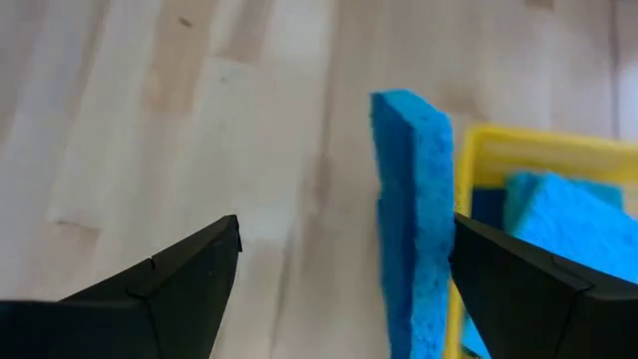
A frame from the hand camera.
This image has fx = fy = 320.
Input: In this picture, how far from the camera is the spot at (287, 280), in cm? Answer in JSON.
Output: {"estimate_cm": 22}
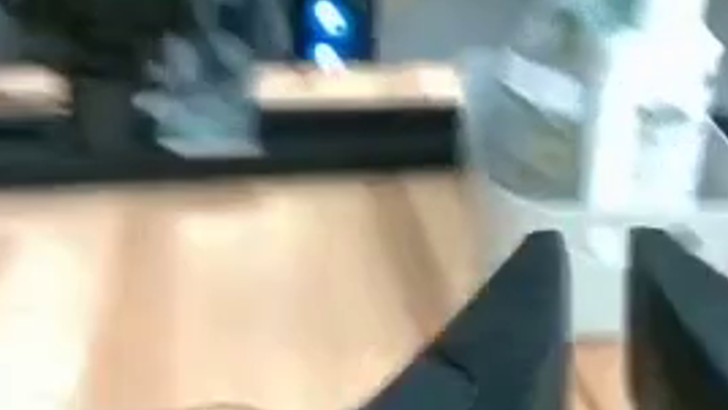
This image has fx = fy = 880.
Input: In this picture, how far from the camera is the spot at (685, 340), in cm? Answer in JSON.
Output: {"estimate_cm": 8}
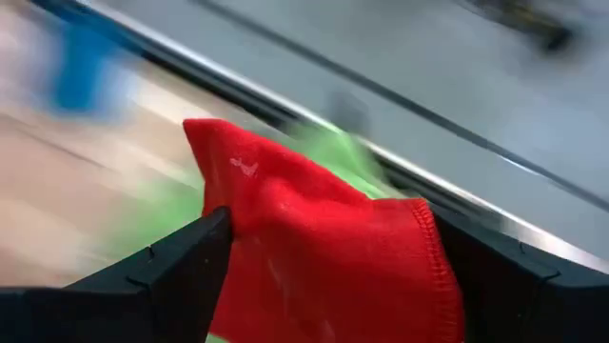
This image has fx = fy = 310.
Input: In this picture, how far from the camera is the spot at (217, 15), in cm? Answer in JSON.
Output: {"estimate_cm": 174}
